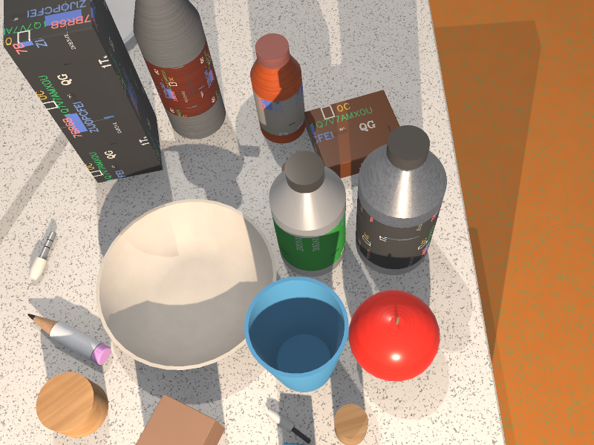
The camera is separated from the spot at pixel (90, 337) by 580 millimeters.
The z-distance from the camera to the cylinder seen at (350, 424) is 504 millimeters.
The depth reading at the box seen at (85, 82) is 529 millimeters.
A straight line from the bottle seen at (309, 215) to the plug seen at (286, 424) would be 179 millimeters long.
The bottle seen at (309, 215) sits 505 millimeters from the camera.
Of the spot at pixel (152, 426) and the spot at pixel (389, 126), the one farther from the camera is the spot at pixel (389, 126).
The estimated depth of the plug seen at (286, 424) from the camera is 539 millimeters.
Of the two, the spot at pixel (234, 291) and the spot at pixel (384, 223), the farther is the spot at pixel (234, 291).
